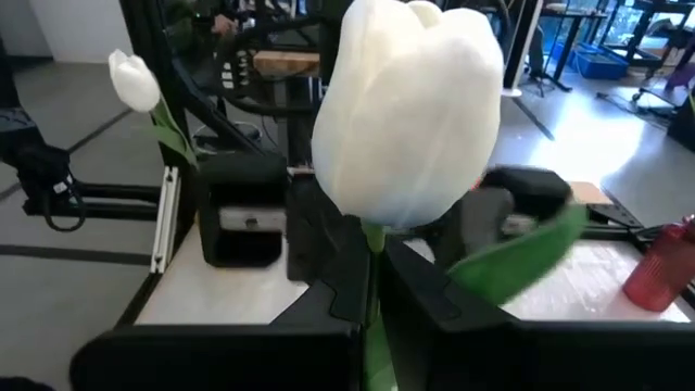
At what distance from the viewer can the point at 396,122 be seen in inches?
3.16

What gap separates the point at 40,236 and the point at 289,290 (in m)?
1.79

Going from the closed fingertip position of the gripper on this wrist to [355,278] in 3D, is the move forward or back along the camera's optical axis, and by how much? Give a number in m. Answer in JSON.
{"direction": "back", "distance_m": 0.035}

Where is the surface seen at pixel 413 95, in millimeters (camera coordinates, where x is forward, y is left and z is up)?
(78, -15, 22)

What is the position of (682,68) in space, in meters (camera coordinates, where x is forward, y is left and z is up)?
(3.497, -3.383, 1.244)

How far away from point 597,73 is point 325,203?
5.21 meters

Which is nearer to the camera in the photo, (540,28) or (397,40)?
(397,40)

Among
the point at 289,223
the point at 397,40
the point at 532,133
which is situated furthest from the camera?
the point at 532,133

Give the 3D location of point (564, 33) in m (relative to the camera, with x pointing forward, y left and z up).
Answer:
(3.898, -2.452, 1.792)

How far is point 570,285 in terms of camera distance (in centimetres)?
50.2

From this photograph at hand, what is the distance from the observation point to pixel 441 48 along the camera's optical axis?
77mm

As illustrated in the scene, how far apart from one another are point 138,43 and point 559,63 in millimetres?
4636

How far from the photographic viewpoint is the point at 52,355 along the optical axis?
1.15m

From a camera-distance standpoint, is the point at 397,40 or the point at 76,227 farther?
the point at 76,227

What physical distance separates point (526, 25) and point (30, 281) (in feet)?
13.48

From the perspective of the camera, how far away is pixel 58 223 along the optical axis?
59.0 cm

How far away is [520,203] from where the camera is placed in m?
0.17

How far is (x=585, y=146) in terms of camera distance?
9.231 ft

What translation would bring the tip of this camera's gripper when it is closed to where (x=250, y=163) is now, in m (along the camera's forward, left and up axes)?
(0.043, 0.052, 0.031)

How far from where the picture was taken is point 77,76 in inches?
138.49

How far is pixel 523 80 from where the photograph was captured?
4.08 m

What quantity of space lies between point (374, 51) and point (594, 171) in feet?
9.81

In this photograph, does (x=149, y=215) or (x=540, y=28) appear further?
(x=540, y=28)

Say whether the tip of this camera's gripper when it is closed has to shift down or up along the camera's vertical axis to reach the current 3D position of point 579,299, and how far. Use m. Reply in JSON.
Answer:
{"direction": "down", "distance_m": 0.128}

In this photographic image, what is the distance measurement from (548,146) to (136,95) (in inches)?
121.91

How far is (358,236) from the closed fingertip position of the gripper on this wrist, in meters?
0.01

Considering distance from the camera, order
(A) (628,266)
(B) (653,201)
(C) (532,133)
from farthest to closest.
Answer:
1. (C) (532,133)
2. (B) (653,201)
3. (A) (628,266)
